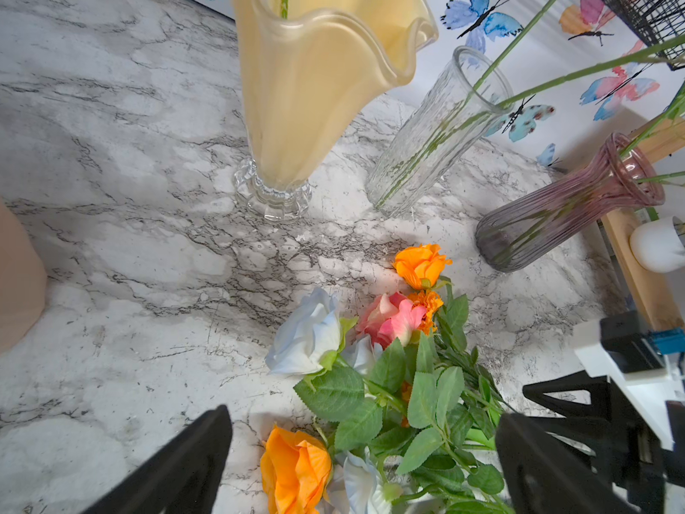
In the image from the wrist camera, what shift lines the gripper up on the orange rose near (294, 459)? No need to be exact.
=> 2 inches to the left / 6 inches down
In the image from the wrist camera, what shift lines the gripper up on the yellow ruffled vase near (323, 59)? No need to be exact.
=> 1 inch to the left / 4 inches up
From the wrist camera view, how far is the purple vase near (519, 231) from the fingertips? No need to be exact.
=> 16 inches
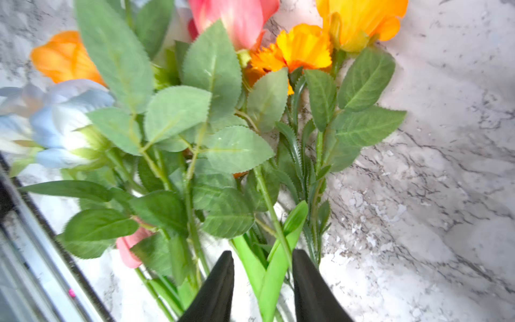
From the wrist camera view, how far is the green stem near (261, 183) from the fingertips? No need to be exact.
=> 2 inches
